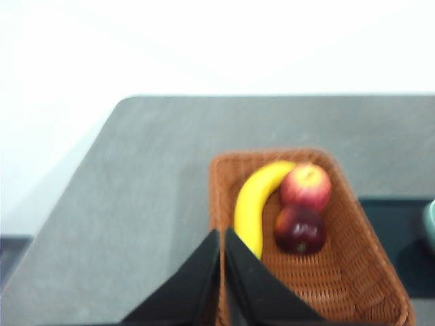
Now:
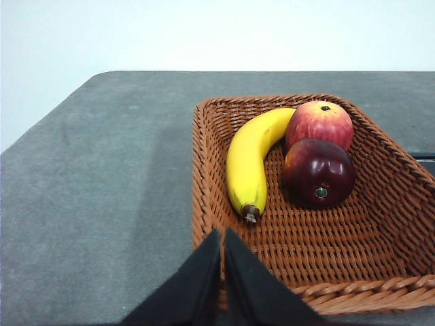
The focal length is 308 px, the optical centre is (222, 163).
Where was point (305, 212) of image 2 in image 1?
[291, 256]
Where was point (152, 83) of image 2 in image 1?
[172, 110]
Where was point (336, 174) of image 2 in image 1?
[312, 236]
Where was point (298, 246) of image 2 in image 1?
hidden
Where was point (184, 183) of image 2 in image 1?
[203, 224]
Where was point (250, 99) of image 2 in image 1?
[254, 153]
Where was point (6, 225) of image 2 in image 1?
[80, 261]
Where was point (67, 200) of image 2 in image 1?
[119, 239]
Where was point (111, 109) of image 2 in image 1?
[141, 143]
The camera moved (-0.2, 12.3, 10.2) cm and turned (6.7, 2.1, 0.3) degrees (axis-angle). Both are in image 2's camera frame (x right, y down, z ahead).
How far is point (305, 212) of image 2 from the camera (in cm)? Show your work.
In image 1: (291, 256)
Lens distortion: small
Without the rotation = (291, 256) rotated by (-6.7, -2.1, -0.3) degrees = (283, 296)
Parallax in y = 296 - 212 = 84 px
Pixels from centre = 296 - 163 = 133 px
Depth = (focal length * move down - pixels from centre * move ahead) / parallax = (308 * 12.3 - 133 * 10.2) / 84 = (3788.4 - 1356.6) / 84 = 2431.8 / 84 = 29.0 cm
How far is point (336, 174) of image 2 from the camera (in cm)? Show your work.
In image 1: (312, 236)
Lens distortion: small
Without the rotation = (312, 236) rotated by (-6.7, -2.1, -0.3) degrees = (303, 274)
Parallax in y = 274 - 174 = 100 px
Pixels from centre = 274 - 163 = 111 px
Depth = (focal length * move down - pixels from centre * move ahead) / parallax = (308 * 12.3 - 111 * 10.2) / 100 = (3788.4 - 1132.2) / 100 = 2656.2 / 100 = 26.6 cm
